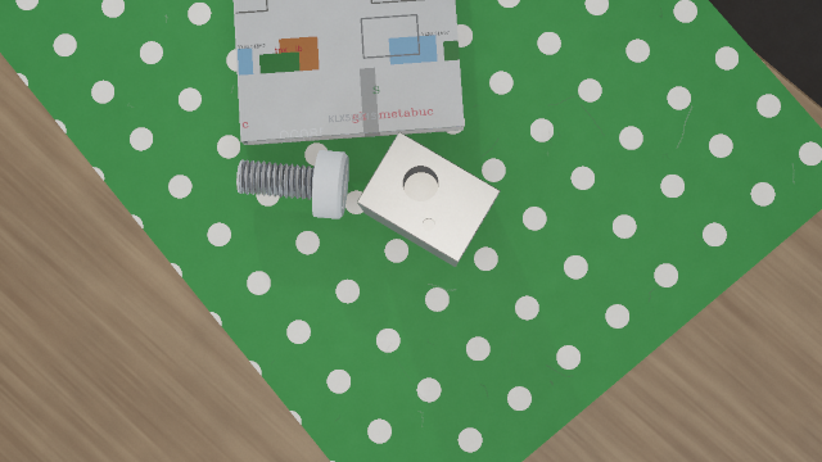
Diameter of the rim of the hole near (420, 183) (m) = 0.019 m
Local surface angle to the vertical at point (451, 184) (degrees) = 90 deg
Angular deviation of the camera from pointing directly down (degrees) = 5 deg
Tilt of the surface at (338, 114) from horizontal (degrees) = 0 deg
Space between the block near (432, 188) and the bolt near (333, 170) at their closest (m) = 0.011 m
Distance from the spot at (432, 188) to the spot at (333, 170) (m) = 0.055 m
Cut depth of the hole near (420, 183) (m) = 0.026 m
